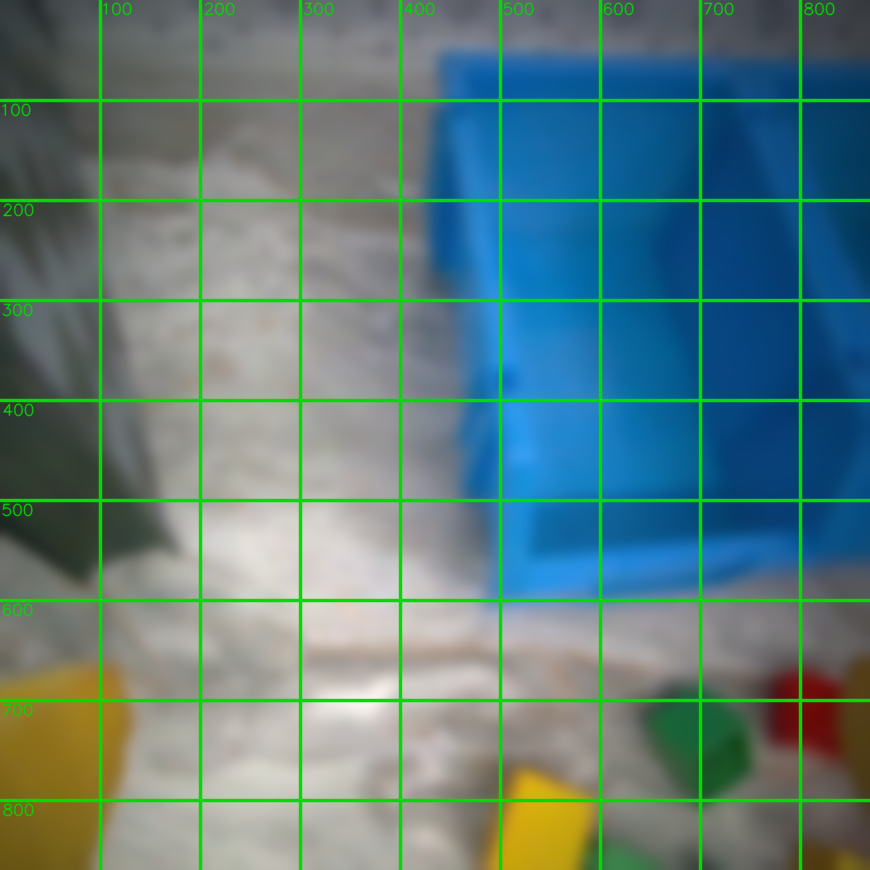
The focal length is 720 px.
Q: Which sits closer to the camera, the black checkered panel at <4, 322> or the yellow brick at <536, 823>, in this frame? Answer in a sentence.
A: Out of the black checkered panel at <4, 322> and the yellow brick at <536, 823>, closest to the camera is the black checkered panel.
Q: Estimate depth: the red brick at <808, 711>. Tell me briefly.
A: The depth of the red brick at <808, 711> is 31.2 cm.
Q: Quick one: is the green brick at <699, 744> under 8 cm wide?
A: Yes.
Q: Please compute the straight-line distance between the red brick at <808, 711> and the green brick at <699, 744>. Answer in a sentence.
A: The 3D distance between the red brick at <808, 711> and the green brick at <699, 744> comes to 5.8 cm.
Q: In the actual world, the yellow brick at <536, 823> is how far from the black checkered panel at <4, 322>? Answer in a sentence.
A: From the yellow brick at <536, 823> to the black checkered panel at <4, 322> it is 24.4 cm.
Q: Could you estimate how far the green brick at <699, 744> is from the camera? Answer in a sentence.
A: The image puts the green brick at <699, 744> at a depth of 29.2 cm.
